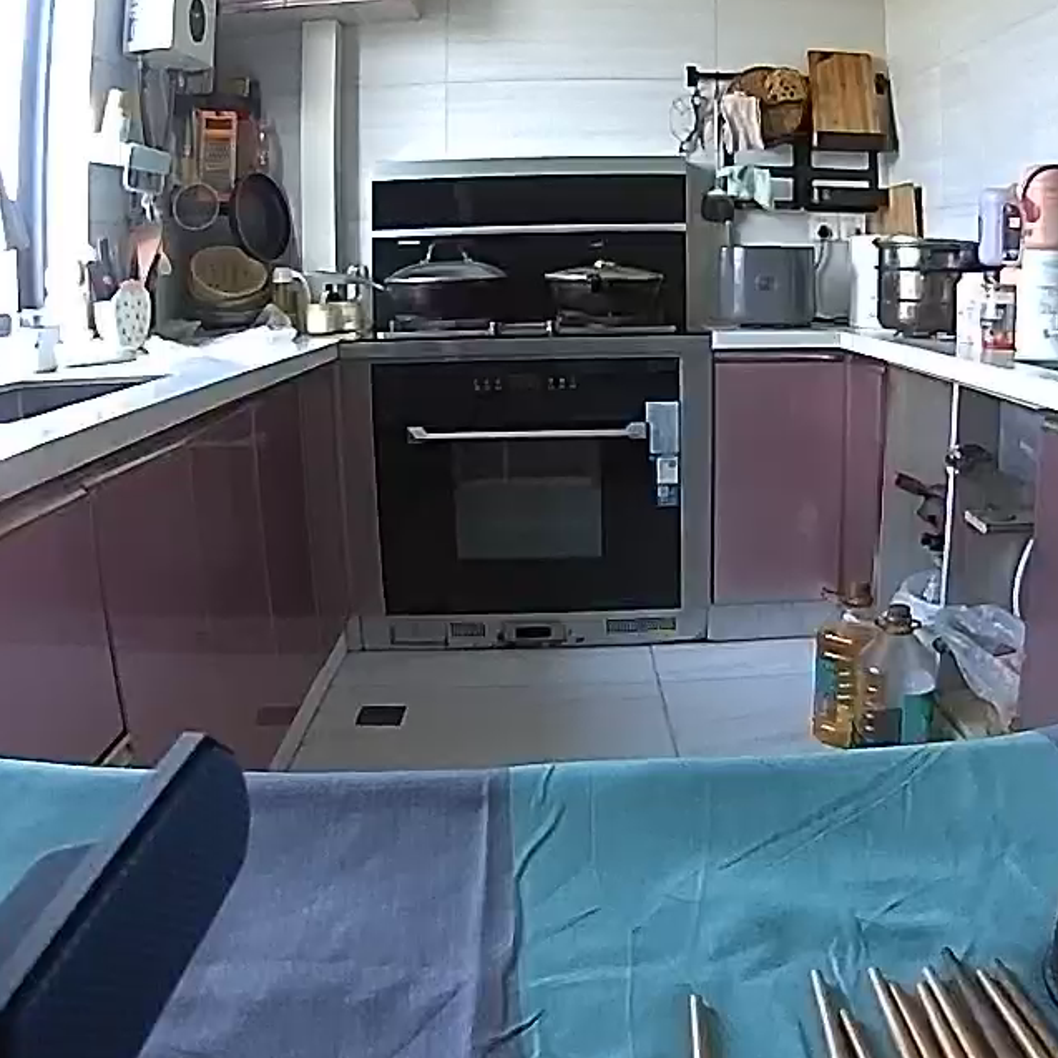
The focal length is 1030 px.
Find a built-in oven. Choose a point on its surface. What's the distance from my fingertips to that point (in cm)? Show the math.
Where the fingertips would meet: at (654, 714), depth: about 13.1 cm
Built-in oven: at (542, 480), depth: about 248.8 cm
Forward = object depth - fingertip depth = 248.8 - 13.1 = 235.7 cm
Right of the fingertips: about -27.8 cm
Down from the fingertips: about 4.6 cm
Total distance = sqrt(forward^2 + right^2 + down^2) = sqrt(235.7^2 + (-27.8)^2 + 4.6^2) = 237.4 cm
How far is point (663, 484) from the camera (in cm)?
251.5
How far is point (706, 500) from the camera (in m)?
2.533
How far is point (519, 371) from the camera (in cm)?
244.1
